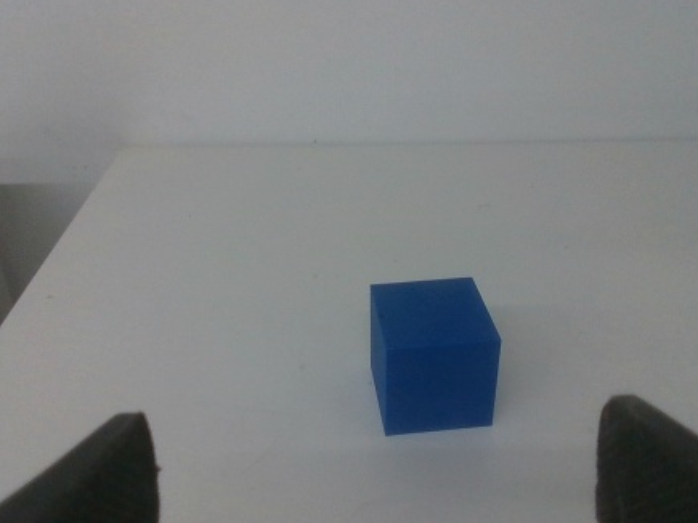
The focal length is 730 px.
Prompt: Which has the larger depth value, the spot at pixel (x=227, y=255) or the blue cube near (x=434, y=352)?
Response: the spot at pixel (x=227, y=255)

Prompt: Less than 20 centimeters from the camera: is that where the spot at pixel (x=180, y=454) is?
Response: no

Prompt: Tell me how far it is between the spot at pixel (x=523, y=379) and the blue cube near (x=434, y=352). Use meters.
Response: ~0.082 meters

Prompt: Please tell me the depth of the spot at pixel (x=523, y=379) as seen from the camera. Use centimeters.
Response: ~36.6 centimeters

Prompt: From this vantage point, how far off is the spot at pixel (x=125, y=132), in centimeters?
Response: ~64.0 centimeters

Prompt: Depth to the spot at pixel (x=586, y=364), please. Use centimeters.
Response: ~37.5 centimeters

